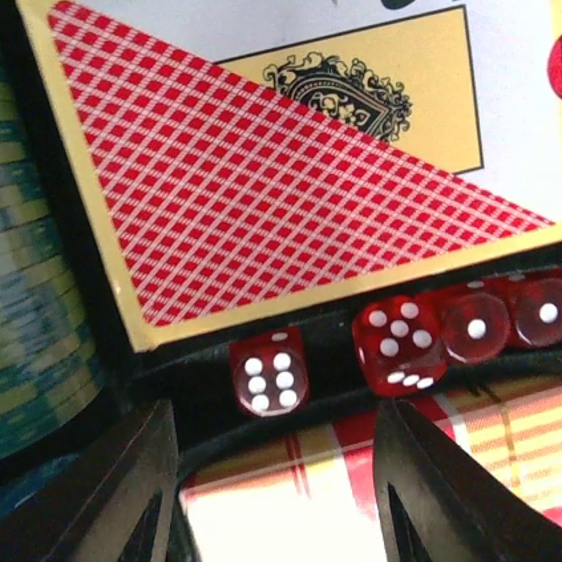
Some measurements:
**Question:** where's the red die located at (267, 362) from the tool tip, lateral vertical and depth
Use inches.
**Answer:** left by 0.1 inches; up by 0.2 inches; forward by 0.6 inches

